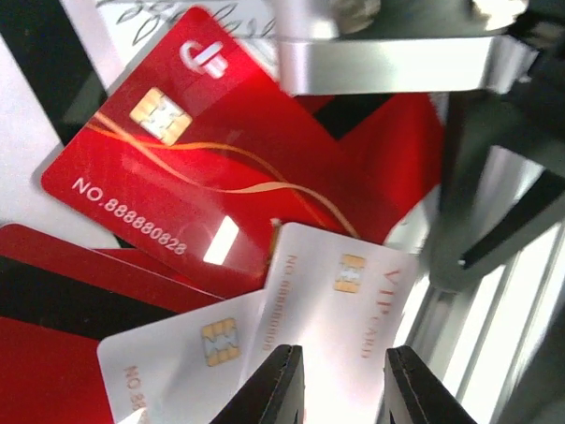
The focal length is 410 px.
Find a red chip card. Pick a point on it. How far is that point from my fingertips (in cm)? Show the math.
Where the fingertips would meet: pixel (346, 367), depth ≈ 9.5 cm
Red chip card: pixel (203, 160), depth ≈ 9.8 cm
Ahead = object depth - fingertip depth = 9.8 - 9.5 = 0.3 cm
Right of the fingertips ≈ -3.5 cm
Down from the fingertips ≈ -4.9 cm
Distance = sqrt(ahead^2 + right^2 + down^2) = sqrt(0.3^2 + (-3.5)^2 + (-4.9)^2) = 6.0 cm
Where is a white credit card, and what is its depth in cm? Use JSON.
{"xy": [340, 278], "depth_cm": 12.4}
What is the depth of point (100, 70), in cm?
8.5
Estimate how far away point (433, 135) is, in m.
0.142
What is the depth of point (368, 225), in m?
0.129
